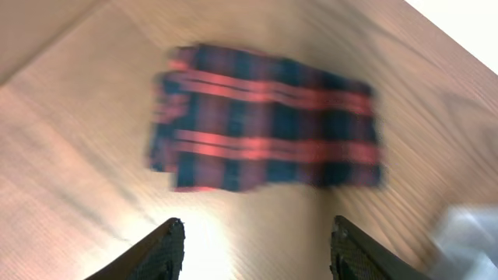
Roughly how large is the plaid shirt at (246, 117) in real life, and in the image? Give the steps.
True span ~ 33.4 cm
Opposite edges: (156, 117), (373, 117)
Span in the image = 373 - 156 = 217 px
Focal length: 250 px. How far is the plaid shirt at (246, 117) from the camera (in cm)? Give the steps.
Distance from the camera = focal length * true span / span in the image = 250 * 33.4 / 217 = 38.5 cm
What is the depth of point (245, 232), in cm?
35.5
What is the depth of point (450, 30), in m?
0.424
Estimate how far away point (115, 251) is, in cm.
33.5
